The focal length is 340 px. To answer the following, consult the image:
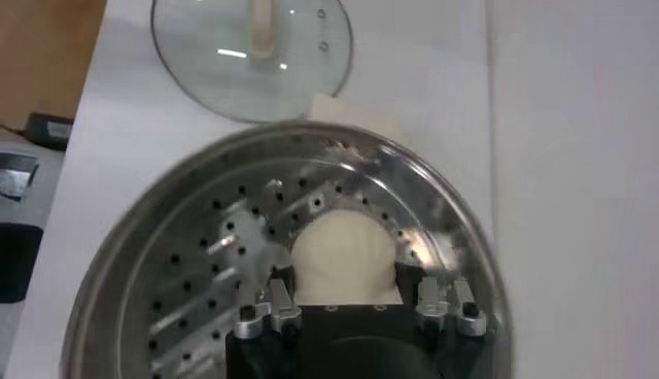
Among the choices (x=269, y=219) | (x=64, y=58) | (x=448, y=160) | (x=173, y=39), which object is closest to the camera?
(x=269, y=219)

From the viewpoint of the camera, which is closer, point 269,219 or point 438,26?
point 269,219

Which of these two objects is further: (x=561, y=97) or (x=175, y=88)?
(x=561, y=97)

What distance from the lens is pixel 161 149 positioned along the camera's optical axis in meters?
0.429

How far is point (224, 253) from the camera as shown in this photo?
0.929 feet

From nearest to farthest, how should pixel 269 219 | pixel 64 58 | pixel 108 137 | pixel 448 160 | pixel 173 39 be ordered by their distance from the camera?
pixel 269 219 < pixel 108 137 < pixel 173 39 < pixel 448 160 < pixel 64 58

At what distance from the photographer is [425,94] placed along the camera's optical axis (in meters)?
0.550

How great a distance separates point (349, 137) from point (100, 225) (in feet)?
1.059

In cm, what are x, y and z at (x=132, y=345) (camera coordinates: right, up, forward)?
(-14.7, -11.0, 24.7)

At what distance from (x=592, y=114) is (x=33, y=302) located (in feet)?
2.720

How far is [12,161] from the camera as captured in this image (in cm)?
82.7

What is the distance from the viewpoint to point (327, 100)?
28.6 centimetres

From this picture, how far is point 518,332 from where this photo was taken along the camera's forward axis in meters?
0.466

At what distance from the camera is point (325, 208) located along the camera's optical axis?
0.317 m

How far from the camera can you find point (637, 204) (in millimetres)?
571

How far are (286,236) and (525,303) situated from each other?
0.378 metres

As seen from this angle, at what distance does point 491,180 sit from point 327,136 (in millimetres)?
389

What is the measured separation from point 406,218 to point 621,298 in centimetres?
46.2

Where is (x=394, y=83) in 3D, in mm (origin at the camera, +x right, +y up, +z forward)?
(100, 177, 538)

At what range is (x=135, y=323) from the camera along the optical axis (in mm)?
251

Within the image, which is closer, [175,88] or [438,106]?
[175,88]

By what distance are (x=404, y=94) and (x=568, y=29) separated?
1.060 feet

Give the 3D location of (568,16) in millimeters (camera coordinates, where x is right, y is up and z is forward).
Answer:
(414, 312, 587)
